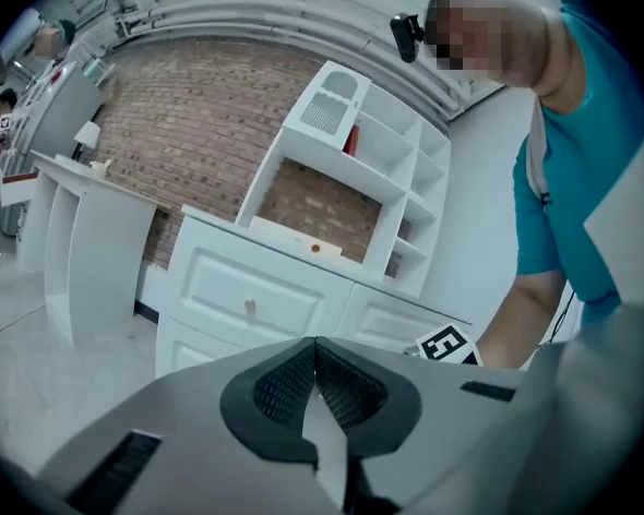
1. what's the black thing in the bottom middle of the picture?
it's the gripper's pair of black textured fingers.
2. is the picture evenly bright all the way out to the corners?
no, the corners go dark while the middle is well lit.
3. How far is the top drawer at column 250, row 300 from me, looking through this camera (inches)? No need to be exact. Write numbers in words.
twelve inches
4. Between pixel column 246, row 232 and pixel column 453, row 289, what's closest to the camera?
pixel column 246, row 232
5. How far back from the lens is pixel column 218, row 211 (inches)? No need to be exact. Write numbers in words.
thirty-three inches
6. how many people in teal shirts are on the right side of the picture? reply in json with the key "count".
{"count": 1}
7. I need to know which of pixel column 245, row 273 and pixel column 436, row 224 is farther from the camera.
pixel column 436, row 224
